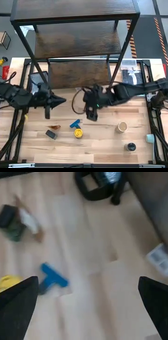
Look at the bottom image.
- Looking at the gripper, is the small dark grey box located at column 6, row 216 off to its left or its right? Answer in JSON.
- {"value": "left"}
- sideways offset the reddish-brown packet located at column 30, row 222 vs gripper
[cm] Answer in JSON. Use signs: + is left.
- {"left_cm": 11.0}
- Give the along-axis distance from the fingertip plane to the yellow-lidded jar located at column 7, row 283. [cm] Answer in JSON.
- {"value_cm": 12.9}
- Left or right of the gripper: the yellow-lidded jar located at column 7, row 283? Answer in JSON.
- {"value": "left"}
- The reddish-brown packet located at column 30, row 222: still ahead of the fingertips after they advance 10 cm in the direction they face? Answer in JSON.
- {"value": true}
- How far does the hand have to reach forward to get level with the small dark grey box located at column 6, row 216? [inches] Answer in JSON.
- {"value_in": 9.6}
